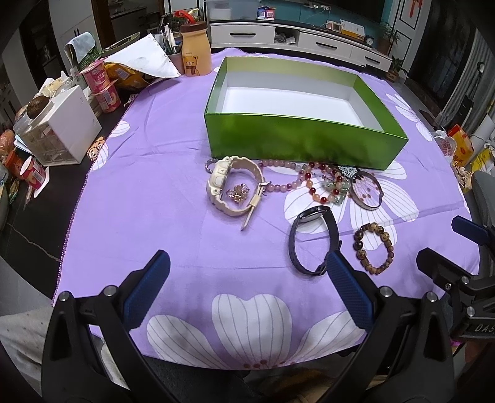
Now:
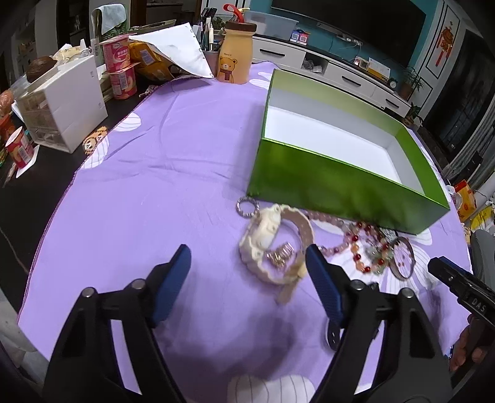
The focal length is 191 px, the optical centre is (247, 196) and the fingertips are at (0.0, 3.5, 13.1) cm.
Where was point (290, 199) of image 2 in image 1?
[245, 154]
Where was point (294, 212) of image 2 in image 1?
[243, 160]
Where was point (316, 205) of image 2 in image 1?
[270, 155]
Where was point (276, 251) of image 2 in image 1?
[234, 190]
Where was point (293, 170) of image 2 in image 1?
[244, 132]
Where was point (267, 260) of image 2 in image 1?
[230, 199]
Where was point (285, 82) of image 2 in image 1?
[238, 64]
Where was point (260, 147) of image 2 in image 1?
[207, 120]
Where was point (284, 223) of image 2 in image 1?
[241, 171]
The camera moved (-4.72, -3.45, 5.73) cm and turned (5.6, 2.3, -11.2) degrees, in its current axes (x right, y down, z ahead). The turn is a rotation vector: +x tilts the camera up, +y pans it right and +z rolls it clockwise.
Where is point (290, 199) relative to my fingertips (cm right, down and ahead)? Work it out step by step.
In image 1: (245, 154)
Lens distortion: small
Corrected for the turn = (245, 154) rotated by (-5.6, -2.3, 11.2) degrees = (244, 173)
Disparity in x = 244 - 290 = -46 px
Pixels from centre = 244 - 247 = -3 px
Depth = (focal length * move right - pixels from centre * move ahead) / disparity = (191 * (-4.72) - (-3) * 5.73) / (-46) = (-901.52 - (-17.19)) / (-46) = -884.33 / (-46) = 19.2 cm
Right of the camera = (x - centre x) * depth / focal length = (290 - 247) * 19.2 / 191 = 4.3 cm
Down from the camera = (y - centre y) * depth / focal length = (199 - 196) * 19.2 / 191 = 0.3 cm
From the fingertips = (right, down, depth) - fingertips = (4.3, 0.3, 19.2) - (0.0, 3.5, 13.1) = (4.3, -3.2, 6.1) cm
Between the fingers? no
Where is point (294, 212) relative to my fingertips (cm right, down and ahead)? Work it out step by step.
In image 1: (243, 160)
Lens distortion: small
Corrected for the turn = (243, 160) rotated by (-5.6, -2.3, 11.2) degrees = (241, 178)
Disparity in x = 241 - 294 = -53 px
Pixels from centre = 241 - 247 = -6 px
Depth = (focal length * move right - pixels from centre * move ahead) / disparity = (191 * (-4.72) - (-6) * 5.73) / (-53) = (-901.52 - (-34.38)) / (-53) = -867.14 / (-53) = 16.4 cm
Right of the camera = (x - centre x) * depth / focal length = (294 - 247) * 16.4 / 191 = 4.0 cm
Down from the camera = (y - centre y) * depth / focal length = (212 - 196) * 16.4 / 191 = 1.4 cm
From the fingertips = (right, down, depth) - fingertips = (4.0, 1.4, 16.4) - (0.0, 3.5, 13.1) = (4.0, -2.1, 3.3) cm
Between the fingers? no
